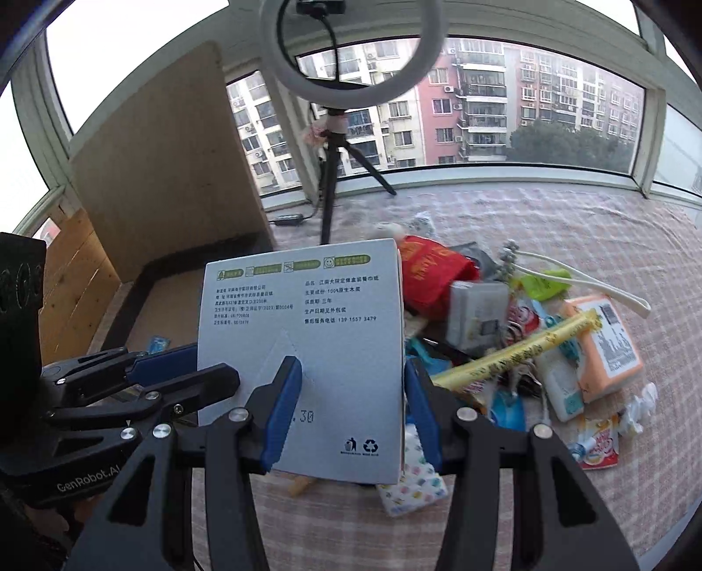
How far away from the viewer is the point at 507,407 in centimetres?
22.1

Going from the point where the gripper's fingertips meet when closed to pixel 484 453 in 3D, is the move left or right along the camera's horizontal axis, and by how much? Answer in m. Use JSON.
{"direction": "right", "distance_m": 0.034}

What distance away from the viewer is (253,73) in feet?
1.146

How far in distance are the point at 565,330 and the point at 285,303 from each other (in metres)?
0.254

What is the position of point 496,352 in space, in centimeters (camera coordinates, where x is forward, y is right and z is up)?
(22.5, 13.6, -5.6)

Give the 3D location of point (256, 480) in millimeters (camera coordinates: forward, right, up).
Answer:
(228, -104, -203)

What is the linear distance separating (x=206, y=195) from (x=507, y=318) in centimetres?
50.1

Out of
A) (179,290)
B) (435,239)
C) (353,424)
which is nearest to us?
(353,424)

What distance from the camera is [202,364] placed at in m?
0.137

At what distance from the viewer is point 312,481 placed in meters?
0.214

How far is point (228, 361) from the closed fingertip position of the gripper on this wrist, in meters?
0.069

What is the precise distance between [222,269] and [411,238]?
0.251 meters

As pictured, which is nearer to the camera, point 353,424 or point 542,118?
point 353,424

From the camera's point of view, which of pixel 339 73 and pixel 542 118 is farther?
pixel 542 118

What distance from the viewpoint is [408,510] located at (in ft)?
0.589

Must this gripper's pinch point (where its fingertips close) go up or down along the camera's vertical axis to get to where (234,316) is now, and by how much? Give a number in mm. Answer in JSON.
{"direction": "up", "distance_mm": 24}

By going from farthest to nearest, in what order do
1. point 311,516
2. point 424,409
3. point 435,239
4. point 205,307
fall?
point 435,239
point 311,516
point 205,307
point 424,409

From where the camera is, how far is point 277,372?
102 millimetres

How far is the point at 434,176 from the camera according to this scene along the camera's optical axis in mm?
496

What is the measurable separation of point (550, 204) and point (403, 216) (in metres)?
0.304

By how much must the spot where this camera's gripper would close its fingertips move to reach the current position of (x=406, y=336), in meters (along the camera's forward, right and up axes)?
(0.140, 0.055, -0.007)

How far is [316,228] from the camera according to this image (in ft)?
1.588

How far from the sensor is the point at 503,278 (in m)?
0.306

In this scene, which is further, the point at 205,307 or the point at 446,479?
the point at 446,479

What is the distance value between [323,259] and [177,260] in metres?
0.504

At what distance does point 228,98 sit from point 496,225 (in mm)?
484

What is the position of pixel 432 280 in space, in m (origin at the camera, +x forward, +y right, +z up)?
(0.266, 0.082, 0.012)
